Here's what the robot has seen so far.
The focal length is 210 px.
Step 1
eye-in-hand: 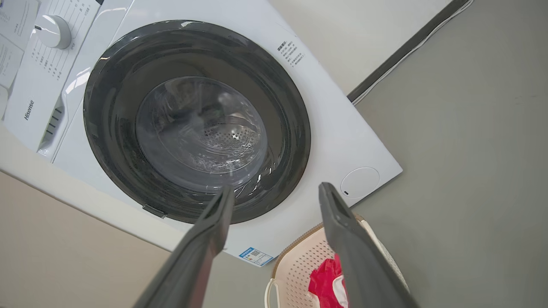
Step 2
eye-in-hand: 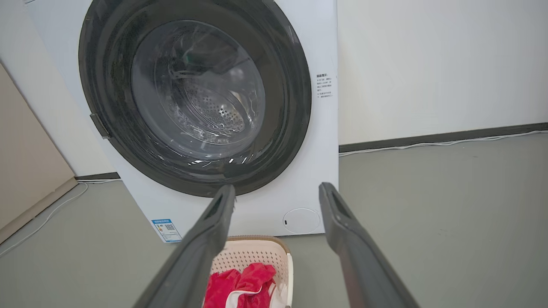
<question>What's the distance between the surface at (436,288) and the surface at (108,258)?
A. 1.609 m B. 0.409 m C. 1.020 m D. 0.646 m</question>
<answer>C</answer>
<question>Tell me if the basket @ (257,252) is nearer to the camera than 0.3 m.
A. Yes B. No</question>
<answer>B</answer>
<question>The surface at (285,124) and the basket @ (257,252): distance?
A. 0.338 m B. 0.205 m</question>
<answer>A</answer>
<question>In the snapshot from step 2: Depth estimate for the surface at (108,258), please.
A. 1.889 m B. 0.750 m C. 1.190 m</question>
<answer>B</answer>
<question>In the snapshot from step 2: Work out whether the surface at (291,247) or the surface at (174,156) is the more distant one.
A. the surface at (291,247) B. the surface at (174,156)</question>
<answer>A</answer>
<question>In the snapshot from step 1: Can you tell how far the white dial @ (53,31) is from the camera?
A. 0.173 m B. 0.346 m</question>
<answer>B</answer>
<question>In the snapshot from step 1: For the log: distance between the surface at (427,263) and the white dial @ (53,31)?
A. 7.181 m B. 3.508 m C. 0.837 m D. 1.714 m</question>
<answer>C</answer>
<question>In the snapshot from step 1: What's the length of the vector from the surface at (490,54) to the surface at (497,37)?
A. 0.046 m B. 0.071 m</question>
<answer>B</answer>
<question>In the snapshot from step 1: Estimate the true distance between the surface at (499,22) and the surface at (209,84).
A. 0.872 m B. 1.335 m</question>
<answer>A</answer>
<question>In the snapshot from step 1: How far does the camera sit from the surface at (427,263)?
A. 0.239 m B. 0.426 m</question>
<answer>B</answer>
